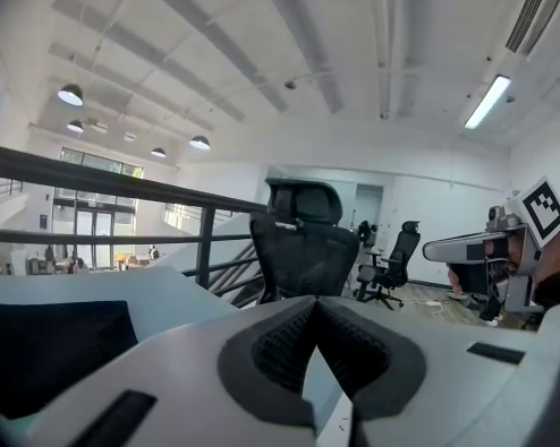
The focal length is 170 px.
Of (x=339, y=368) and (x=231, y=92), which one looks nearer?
(x=339, y=368)

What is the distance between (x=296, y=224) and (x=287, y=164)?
12.466 feet

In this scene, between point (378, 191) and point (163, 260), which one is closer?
point (163, 260)

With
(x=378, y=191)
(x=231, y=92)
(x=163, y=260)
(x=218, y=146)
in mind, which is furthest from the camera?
(x=218, y=146)

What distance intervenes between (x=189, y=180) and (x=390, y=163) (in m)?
6.43

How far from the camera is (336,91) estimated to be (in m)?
2.81

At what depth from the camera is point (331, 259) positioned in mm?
617

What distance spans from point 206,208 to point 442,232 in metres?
3.77

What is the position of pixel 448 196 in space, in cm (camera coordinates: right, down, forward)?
(320.5, -48.6, 228.1)

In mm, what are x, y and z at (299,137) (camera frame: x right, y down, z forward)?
(441, -2152, 3925)

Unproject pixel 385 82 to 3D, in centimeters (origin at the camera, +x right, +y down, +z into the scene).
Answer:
(164.6, -235.5, 190.8)

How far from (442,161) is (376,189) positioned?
2.10 meters

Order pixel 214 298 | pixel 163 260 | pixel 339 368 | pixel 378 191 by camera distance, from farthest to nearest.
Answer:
pixel 378 191
pixel 163 260
pixel 214 298
pixel 339 368

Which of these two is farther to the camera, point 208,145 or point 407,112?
point 208,145

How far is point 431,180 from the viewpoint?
2.46 metres

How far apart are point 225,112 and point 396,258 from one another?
524.2 cm

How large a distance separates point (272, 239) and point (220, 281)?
2.45 meters

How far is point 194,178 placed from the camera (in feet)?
19.31

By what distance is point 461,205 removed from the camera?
2130mm

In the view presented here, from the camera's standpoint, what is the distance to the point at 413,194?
266.9 cm

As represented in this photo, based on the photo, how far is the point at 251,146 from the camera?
465.6 cm

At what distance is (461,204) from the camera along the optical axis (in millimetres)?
2129

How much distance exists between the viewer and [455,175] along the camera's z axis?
2.17 meters
